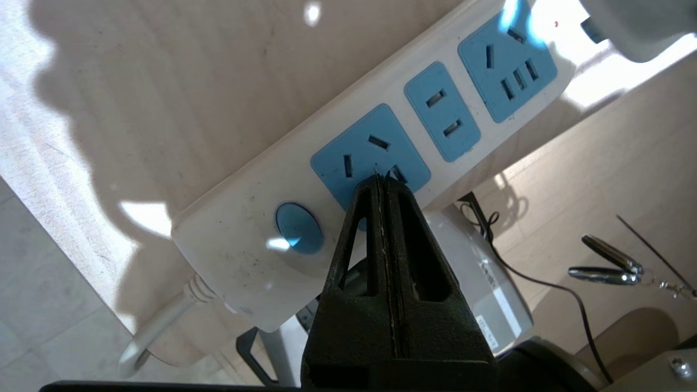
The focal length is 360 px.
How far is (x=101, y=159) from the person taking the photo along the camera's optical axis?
145 mm

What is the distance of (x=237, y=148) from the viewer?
0.156 metres

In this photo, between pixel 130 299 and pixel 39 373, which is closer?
pixel 130 299

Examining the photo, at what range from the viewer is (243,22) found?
147 mm

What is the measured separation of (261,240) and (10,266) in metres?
0.979

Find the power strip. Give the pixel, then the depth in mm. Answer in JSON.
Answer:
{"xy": [381, 141], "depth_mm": 146}

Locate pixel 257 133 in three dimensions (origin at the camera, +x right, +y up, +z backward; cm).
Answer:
(-4.1, 3.0, -15.7)

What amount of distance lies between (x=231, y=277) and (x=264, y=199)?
0.117ft

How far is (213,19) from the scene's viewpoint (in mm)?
143

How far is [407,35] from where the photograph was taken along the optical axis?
0.168 metres

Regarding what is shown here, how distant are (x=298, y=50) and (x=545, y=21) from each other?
4.26 inches

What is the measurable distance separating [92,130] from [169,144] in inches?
1.14

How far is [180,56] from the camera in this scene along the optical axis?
14.3 centimetres

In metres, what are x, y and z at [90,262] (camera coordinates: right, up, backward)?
(-0.114, -0.027, -0.154)

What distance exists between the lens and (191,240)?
0.139m

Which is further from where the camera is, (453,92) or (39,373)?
(39,373)

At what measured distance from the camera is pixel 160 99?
0.144 m
